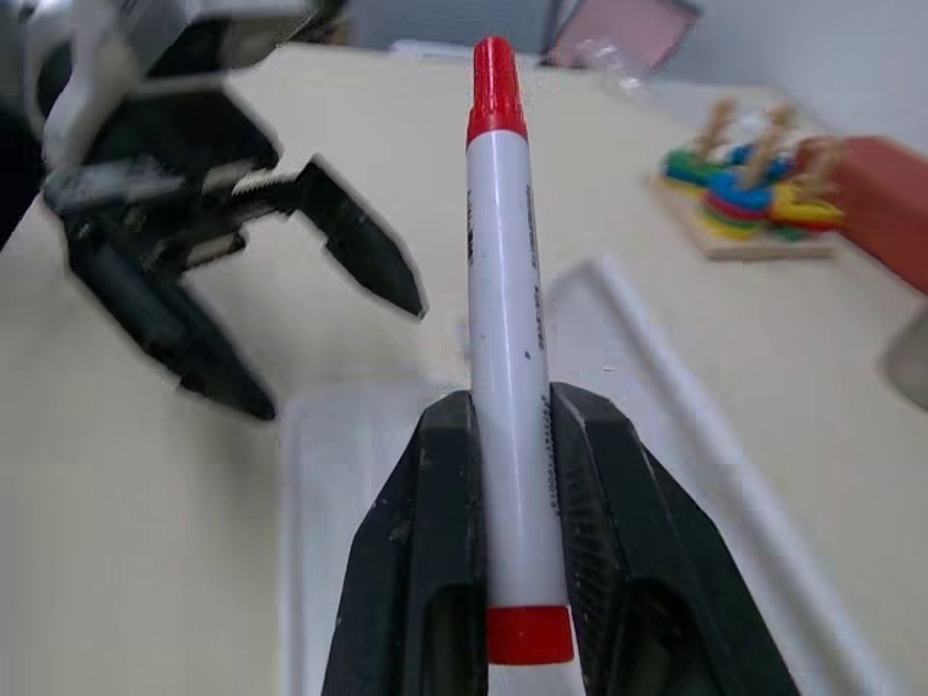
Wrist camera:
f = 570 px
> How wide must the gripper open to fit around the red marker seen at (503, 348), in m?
~0.013 metres
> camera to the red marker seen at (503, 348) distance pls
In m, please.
~0.096 metres
